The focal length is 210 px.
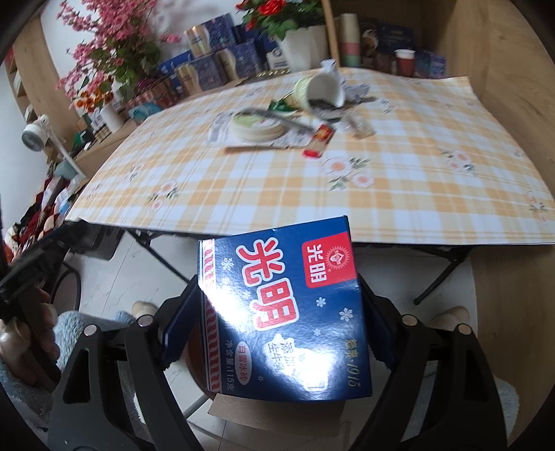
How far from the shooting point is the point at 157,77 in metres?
0.825

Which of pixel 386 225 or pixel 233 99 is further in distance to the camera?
pixel 233 99

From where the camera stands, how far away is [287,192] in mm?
252

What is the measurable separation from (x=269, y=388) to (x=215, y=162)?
321 millimetres

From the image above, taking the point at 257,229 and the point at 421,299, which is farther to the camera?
the point at 421,299

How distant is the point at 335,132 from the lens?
31.0cm

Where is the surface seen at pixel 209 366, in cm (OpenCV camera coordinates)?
(-3.4, 7.2, 8.5)

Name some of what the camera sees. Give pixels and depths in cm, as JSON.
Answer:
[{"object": "small red sachet", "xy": [319, 137], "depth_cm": 29.4}, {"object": "printed sheet", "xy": [219, 132], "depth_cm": 31.4}, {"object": "tipped white paper cup", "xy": [320, 90], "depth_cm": 32.9}]

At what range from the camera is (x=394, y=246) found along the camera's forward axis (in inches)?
7.34

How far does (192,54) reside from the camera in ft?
2.227

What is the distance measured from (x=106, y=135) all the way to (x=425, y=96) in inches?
65.84

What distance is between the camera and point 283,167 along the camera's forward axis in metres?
0.282

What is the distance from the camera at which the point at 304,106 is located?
327 mm

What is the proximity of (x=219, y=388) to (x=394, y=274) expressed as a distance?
27.41 inches

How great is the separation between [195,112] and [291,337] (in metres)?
0.627

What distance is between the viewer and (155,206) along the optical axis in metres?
0.297

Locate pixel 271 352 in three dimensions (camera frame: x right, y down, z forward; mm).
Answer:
(-3, 58, 82)

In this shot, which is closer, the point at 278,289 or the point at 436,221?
the point at 278,289
